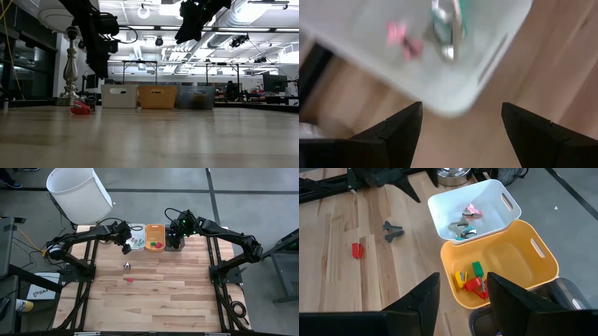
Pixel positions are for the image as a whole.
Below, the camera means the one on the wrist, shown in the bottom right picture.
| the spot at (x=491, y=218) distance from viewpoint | 432 millimetres |
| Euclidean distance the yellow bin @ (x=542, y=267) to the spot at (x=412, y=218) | 365 millimetres |
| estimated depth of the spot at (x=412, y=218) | 457 millimetres |
